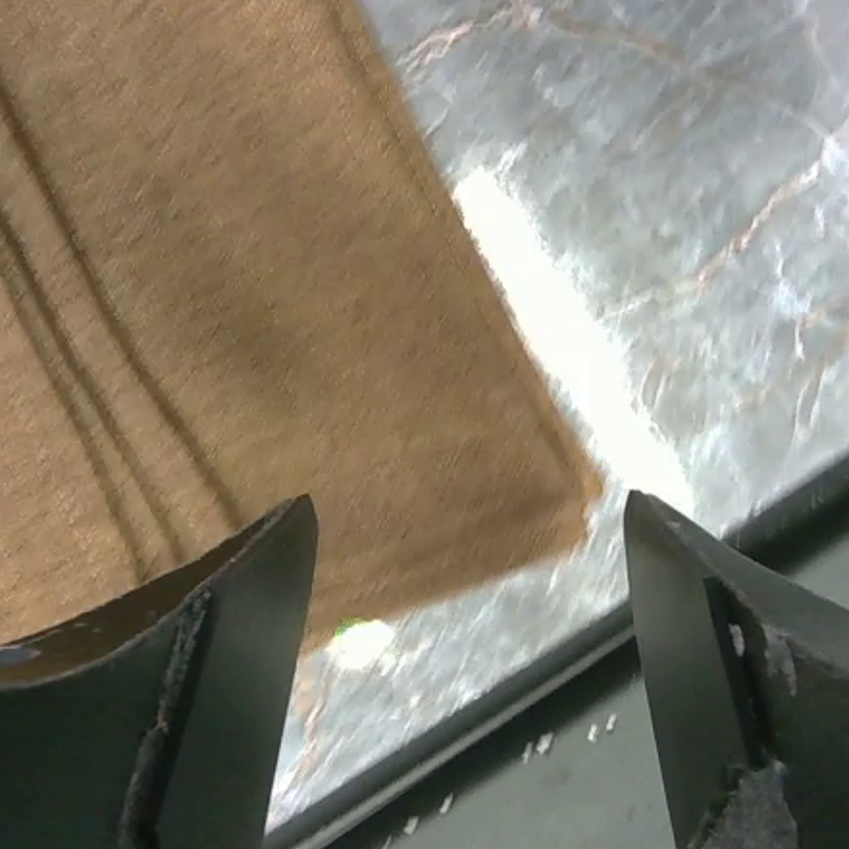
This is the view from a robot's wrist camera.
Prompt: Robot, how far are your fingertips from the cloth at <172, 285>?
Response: 8.1 centimetres.

